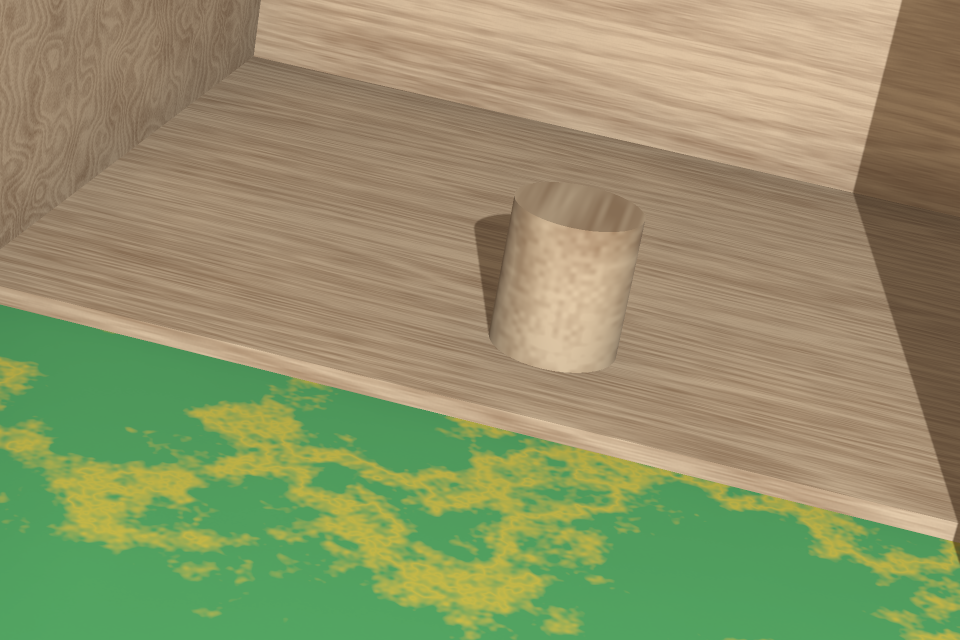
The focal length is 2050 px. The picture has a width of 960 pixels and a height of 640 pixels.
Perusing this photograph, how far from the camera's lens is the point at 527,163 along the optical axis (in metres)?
0.817

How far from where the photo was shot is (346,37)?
0.876 m

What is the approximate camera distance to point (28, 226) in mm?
671

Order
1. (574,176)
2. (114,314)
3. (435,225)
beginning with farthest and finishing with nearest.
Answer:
(574,176) > (435,225) > (114,314)

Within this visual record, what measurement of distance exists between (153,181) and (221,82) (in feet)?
0.419

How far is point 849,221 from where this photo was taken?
32.23 inches

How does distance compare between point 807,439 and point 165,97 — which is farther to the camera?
point 165,97

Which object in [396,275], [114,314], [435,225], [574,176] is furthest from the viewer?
[574,176]

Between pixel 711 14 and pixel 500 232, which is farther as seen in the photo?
pixel 711 14

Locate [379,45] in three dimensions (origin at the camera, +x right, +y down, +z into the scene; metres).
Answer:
(-0.043, -0.117, 0.874)

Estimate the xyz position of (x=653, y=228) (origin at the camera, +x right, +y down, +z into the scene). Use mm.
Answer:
(65, -34, 772)

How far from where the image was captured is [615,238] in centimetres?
62.3

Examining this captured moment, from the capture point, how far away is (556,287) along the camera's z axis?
2.055ft

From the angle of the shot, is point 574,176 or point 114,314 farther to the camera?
point 574,176

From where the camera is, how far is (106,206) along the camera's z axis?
700 mm

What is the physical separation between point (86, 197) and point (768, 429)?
0.816ft

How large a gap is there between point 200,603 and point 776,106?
0.432 meters

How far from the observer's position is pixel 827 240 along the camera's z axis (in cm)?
79.3

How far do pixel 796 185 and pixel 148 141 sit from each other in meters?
0.268

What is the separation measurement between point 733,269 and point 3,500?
0.317m

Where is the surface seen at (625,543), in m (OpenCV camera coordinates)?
(0.039, 0.061, 0.555)

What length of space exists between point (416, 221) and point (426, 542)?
0.220 meters

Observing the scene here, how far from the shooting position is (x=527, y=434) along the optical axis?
60.6 cm
